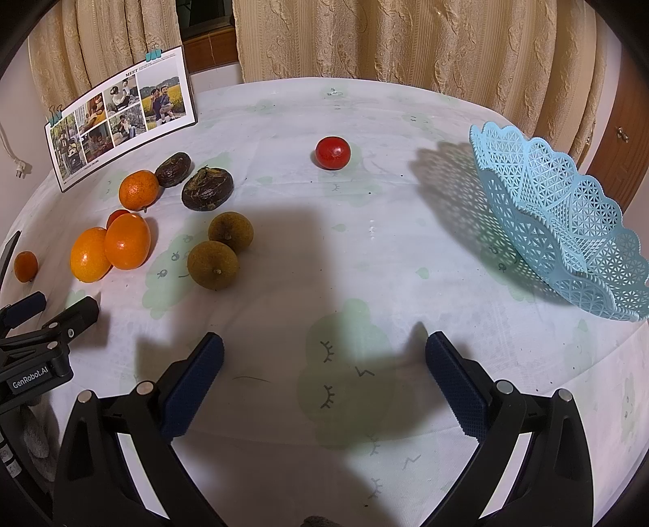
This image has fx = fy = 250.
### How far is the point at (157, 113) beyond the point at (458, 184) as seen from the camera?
0.076 m

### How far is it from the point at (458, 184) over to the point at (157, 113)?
0.412 m

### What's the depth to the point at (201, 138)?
0.259 m

